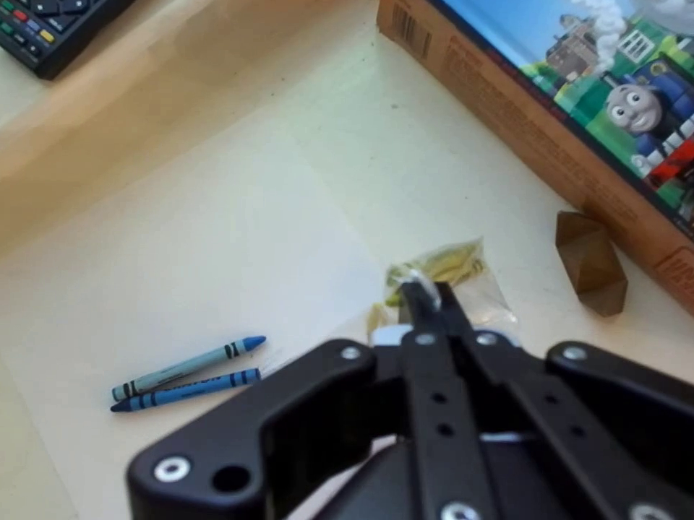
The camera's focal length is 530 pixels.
(1) Taking 20 cm as the threshold, is pixel [88, 186] beyond it from the camera? Yes or no?
Solution: Yes.
(2) How far does the white paper sheet @ [199, 238] lie from the point of view of this shot?
Solution: Depth: 32.5 cm.
(3) What depth does the camera see pixel [179, 401] at?
Solution: Approximately 30.1 cm.
(4) Depth to the remote @ [47, 32], please.
Solution: It's about 25.5 cm away.
(5) Compute the depth of pixel [505, 43] in camera coordinates.
Solution: Pixel [505, 43] sits about 28.6 cm away.
(6) Tell me which of pixel [588, 485] and pixel [564, 282] sits nearer to the lens.
Solution: The closer one is pixel [588, 485].
